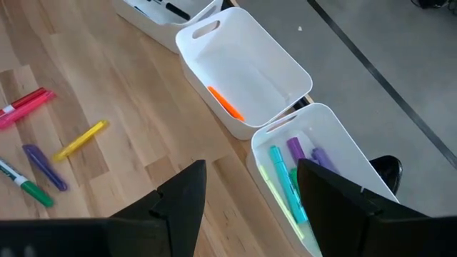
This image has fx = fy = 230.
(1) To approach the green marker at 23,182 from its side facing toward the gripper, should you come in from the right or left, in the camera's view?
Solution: right
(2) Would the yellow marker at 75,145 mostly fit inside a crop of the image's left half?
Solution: yes
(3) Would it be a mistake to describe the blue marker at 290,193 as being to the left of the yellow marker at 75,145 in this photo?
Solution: yes
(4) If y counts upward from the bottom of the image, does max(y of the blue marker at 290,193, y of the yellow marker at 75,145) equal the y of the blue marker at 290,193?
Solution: no
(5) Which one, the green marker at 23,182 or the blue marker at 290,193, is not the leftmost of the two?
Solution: the blue marker
